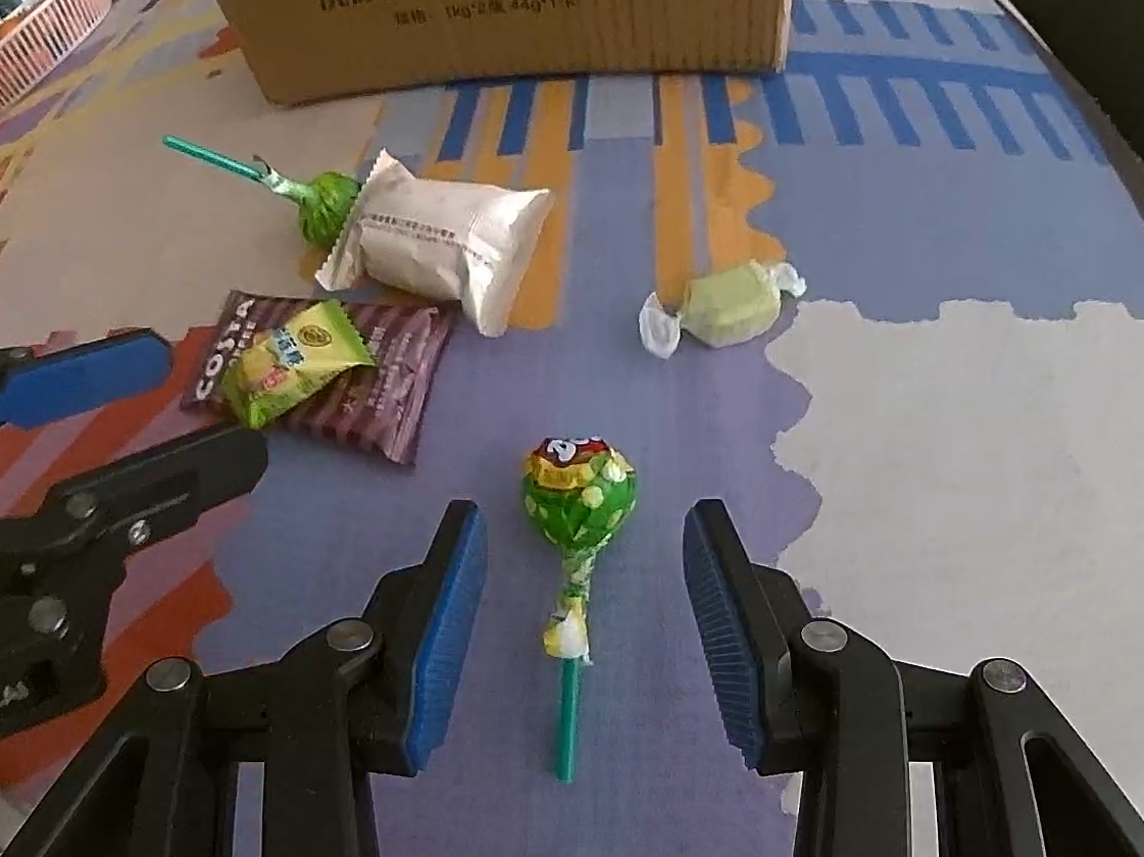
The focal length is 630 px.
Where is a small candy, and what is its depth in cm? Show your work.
Position in the image: (731, 305)
Edge pixels: (711, 274), (734, 344)
Size in pixels = sqrt((734 - 711)^2 + (344 - 274)^2) = 74 px
Physical size ≈ 2.0 cm
Distance = focal length * physical size / size in pixels = 630 * 2.0 / 74 = 17.0 cm
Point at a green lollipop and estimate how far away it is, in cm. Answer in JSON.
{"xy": [578, 485], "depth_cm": 12.8}
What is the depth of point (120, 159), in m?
0.284
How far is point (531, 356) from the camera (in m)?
0.174
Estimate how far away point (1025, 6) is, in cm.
52.2
